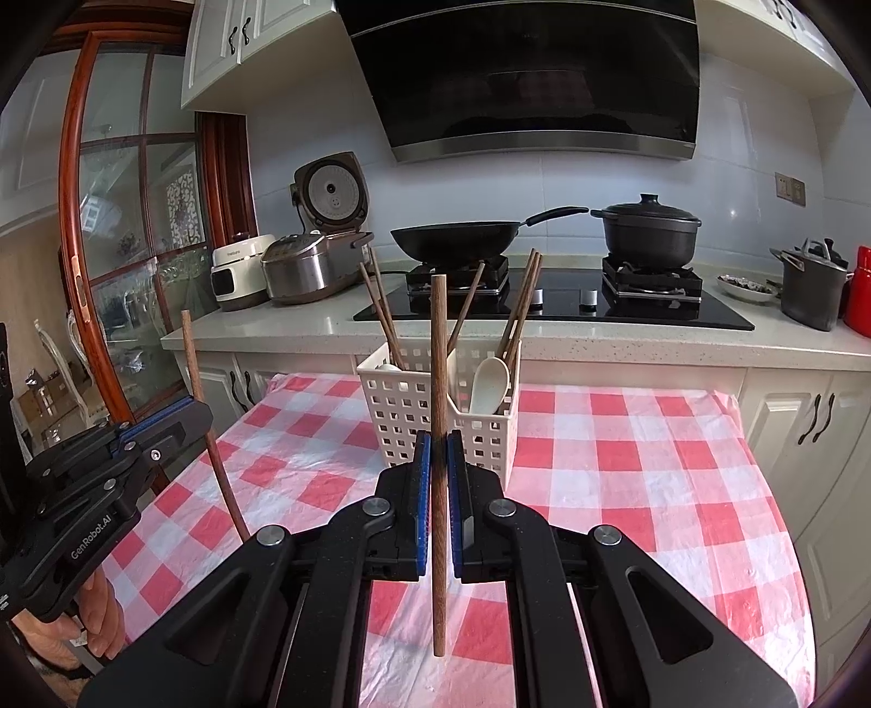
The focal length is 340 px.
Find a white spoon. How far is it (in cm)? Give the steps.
Location: (491, 379)
Endpoints: (472, 384), (507, 389)
Span in the image = sqrt((507 - 472)^2 + (389 - 384)^2) = 35 px
Actual span: about 3.6 cm
Depth = focal length * actual span / span in the image = 340 * 3.6 / 35 = 35.0 cm
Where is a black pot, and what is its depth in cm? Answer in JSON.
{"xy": [648, 235], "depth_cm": 54.7}
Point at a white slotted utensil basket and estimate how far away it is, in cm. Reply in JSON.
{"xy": [397, 396], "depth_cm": 32.2}
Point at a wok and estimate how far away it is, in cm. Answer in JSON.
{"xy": [467, 242], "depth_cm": 67.2}
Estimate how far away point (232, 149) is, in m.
1.055
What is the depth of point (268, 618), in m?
0.046
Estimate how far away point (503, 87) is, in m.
0.646
